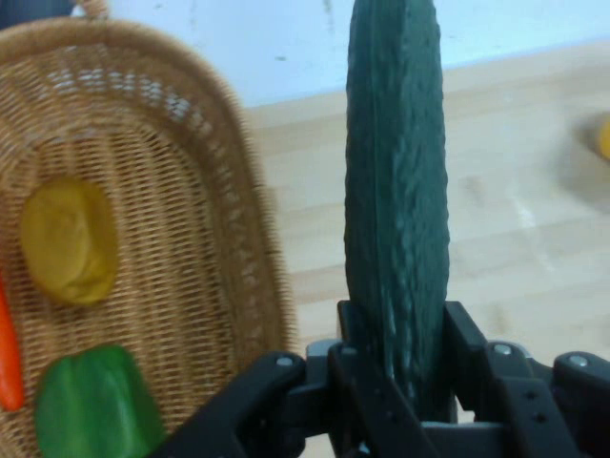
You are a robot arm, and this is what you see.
[INFO] the carrot at <10, 358> to the point at <120, 330> dist: 7 cm
[INFO] distance from camera to the point at <288, 375>: 13 cm
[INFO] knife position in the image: Knife not found
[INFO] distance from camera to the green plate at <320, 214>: Not in the image
[INFO] long dark green cucumber in view: YES
[INFO] can see the yellow vegetable: YES
